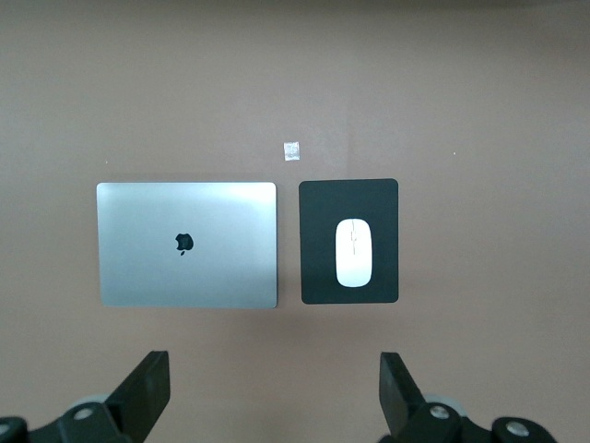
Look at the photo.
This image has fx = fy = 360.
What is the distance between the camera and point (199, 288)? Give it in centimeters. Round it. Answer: Point (199, 288) is at a depth of 60 cm.
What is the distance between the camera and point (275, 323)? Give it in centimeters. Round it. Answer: Point (275, 323) is at a depth of 61 cm.
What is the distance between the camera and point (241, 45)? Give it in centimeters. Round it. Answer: Point (241, 45) is at a depth of 58 cm.
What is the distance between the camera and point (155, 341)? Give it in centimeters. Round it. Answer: Point (155, 341) is at a depth of 62 cm.
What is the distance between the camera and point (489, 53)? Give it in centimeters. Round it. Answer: Point (489, 53) is at a depth of 56 cm.
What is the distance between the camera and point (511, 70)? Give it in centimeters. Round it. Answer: Point (511, 70) is at a depth of 56 cm.
